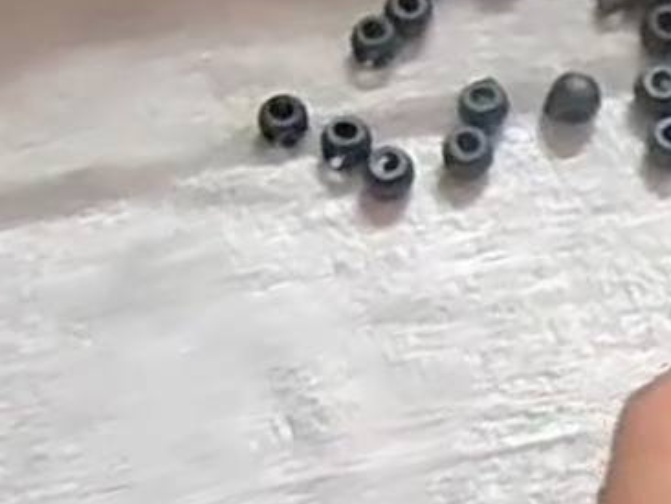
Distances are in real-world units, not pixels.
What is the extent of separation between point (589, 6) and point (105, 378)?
0.624 feet

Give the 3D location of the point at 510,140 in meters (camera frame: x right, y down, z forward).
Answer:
(0.053, -0.034, 0.437)

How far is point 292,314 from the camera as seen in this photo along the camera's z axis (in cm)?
42.3

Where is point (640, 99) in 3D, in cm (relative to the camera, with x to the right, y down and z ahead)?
(9.3, -4.6, 43.5)

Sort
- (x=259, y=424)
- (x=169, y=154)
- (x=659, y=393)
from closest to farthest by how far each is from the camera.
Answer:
1. (x=659, y=393)
2. (x=259, y=424)
3. (x=169, y=154)

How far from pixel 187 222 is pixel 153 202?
0.044 ft

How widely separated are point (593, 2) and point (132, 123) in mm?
151

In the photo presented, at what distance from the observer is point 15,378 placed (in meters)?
0.427

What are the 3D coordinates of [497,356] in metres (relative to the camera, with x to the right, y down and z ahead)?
(0.046, 0.030, 0.412)

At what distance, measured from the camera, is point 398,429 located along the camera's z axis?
405 mm

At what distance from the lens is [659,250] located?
1.376ft

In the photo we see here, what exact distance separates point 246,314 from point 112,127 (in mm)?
79

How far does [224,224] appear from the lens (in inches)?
17.26

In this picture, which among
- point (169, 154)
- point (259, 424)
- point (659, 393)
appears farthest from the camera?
point (169, 154)

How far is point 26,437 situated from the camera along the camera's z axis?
16.55 inches

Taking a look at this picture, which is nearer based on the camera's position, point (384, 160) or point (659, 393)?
point (659, 393)

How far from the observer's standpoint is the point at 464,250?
1.398 ft

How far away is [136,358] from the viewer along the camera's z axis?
425 millimetres

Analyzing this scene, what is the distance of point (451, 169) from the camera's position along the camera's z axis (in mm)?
434

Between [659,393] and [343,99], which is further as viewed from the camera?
[343,99]

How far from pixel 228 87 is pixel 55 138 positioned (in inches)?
2.21

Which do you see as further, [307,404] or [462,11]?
[462,11]

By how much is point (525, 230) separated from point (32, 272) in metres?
0.148
